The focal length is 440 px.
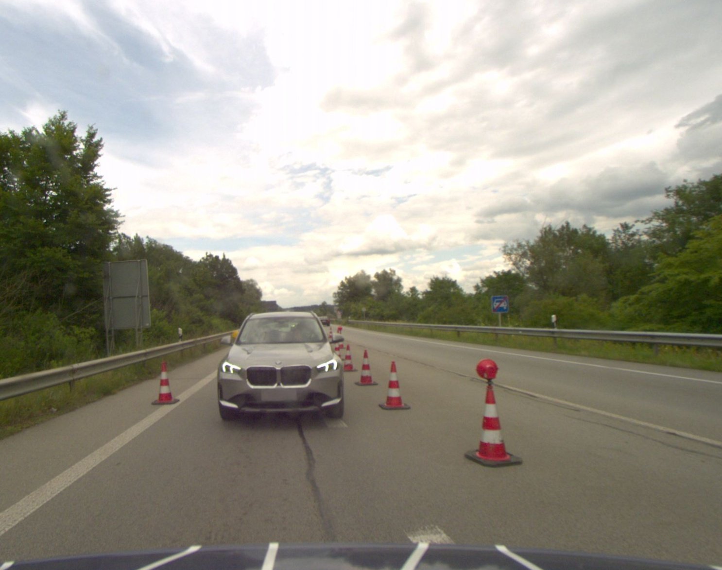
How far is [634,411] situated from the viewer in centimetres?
787

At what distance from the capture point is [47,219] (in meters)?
13.6

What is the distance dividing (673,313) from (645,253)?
49.9m

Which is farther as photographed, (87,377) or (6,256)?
(6,256)

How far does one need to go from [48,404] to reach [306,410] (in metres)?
4.98

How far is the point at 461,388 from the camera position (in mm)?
9987

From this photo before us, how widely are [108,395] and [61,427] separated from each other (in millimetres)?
2175

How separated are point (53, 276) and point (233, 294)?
36219mm

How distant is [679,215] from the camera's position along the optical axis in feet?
198

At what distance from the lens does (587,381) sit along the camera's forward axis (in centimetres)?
1093

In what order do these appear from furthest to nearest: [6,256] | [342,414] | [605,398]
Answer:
[6,256] > [605,398] > [342,414]

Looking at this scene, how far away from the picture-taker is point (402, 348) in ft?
67.4

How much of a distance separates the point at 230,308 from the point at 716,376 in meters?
41.9

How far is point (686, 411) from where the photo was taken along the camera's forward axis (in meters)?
7.83

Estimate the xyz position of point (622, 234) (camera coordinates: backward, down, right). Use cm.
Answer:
(-7215, -666, 3537)

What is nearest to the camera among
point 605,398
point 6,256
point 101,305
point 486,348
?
point 605,398

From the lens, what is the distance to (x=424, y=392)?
31.1ft

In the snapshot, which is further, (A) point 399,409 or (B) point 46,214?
(B) point 46,214

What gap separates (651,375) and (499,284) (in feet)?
129

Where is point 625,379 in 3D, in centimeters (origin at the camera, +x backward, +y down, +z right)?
(-1109, 217, 567)

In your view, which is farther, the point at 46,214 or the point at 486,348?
the point at 486,348

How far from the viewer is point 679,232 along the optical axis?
201 ft

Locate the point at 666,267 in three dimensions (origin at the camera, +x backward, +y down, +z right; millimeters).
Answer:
(-18519, -498, 10530)
